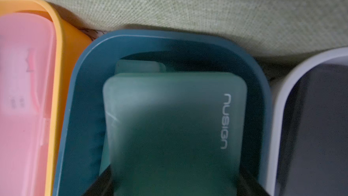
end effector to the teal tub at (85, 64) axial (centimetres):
6
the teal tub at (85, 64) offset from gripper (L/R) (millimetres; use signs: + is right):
-84
